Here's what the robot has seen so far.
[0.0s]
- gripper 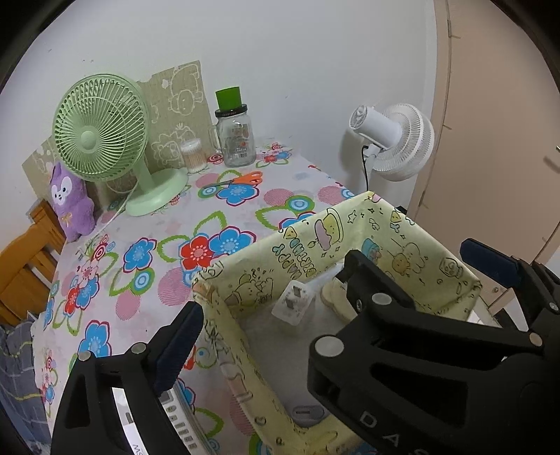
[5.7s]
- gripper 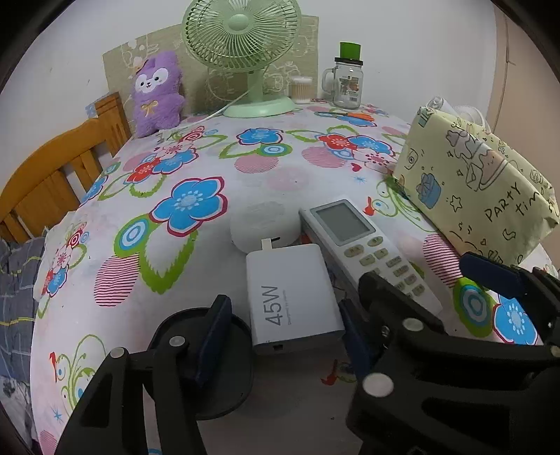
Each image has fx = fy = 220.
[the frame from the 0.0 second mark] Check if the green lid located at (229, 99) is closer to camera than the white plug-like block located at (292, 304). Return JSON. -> {"estimate": false}
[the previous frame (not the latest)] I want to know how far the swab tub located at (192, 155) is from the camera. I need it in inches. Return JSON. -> {"estimate_in": 17.9}
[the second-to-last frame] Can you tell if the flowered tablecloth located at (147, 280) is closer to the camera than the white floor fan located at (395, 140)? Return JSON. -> {"estimate": true}
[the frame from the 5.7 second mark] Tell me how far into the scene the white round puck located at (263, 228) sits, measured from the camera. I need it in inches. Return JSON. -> {"estimate_in": 5.9}
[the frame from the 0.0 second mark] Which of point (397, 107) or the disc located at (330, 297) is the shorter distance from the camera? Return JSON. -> {"estimate": "disc located at (330, 297)"}
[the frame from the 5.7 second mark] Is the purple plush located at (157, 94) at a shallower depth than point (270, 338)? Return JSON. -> {"estimate": false}
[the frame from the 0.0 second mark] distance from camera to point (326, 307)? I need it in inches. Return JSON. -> {"estimate_in": 8.6}
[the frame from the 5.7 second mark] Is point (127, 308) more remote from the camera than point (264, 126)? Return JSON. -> {"estimate": false}
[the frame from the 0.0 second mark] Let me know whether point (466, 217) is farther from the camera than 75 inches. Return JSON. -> {"estimate": false}
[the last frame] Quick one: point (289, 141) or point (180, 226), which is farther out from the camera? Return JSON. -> {"estimate": "point (289, 141)"}
